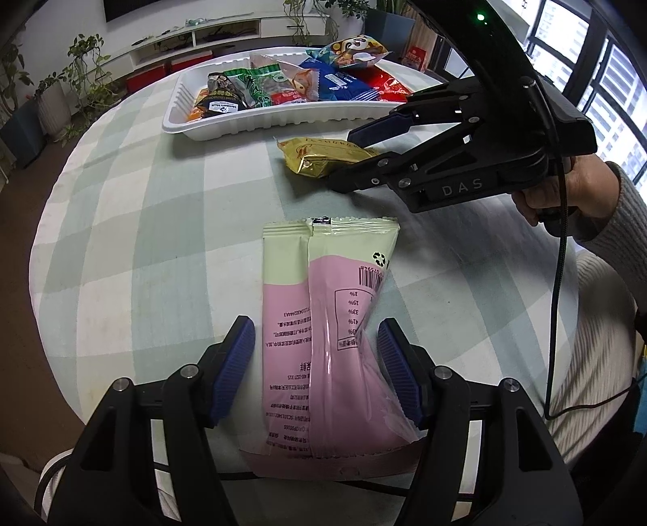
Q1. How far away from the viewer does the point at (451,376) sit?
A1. 7.0 cm.

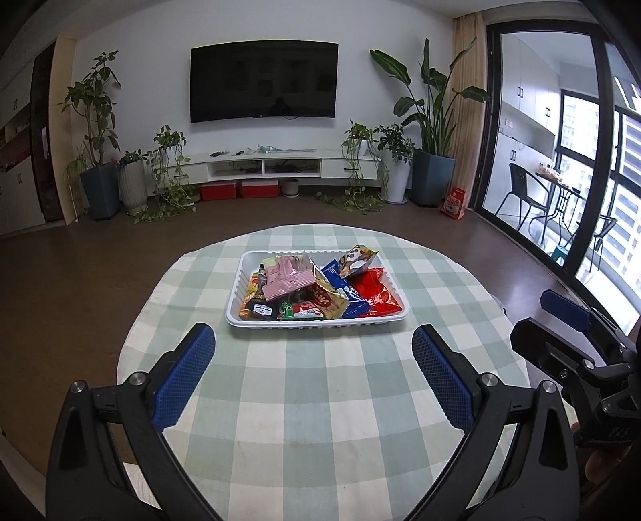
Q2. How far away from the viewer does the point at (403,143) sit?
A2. 228.2 cm.

